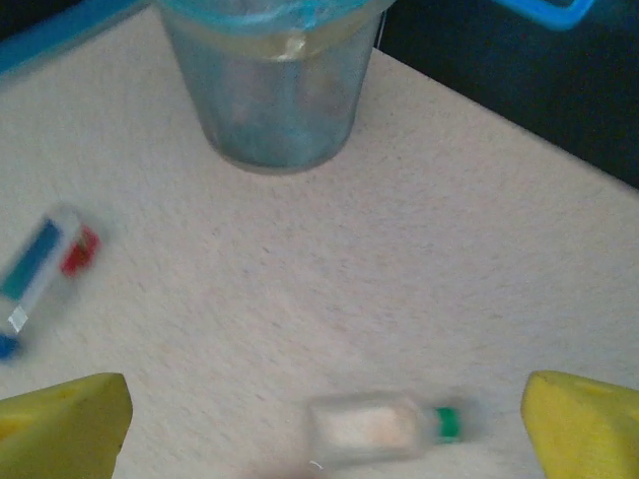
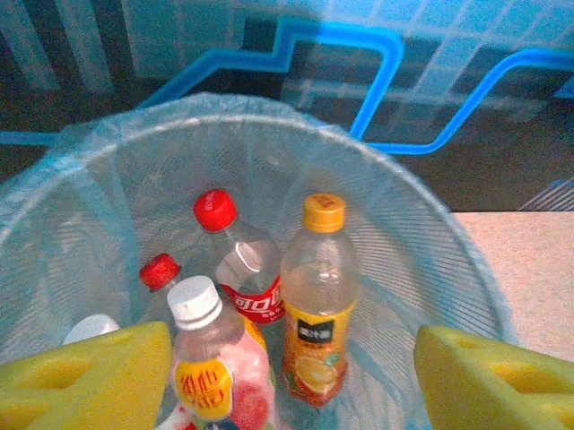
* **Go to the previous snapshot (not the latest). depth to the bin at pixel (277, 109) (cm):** 40.7
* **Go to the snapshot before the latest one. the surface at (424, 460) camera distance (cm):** 37.1
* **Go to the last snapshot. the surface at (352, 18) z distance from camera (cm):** 27.9
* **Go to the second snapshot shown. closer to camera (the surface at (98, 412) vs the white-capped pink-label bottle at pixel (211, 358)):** surface at (98, 412)
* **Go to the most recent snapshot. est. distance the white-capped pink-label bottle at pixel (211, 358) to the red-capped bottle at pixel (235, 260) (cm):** 9.3
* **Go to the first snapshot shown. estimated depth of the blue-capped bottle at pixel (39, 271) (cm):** 38.5
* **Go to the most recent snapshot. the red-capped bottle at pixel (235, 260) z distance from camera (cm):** 29.1
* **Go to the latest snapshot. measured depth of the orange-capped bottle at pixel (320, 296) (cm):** 26.4
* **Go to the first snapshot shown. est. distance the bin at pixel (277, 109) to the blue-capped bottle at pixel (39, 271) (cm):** 28.5
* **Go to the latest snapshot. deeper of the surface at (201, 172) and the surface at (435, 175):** surface at (435, 175)
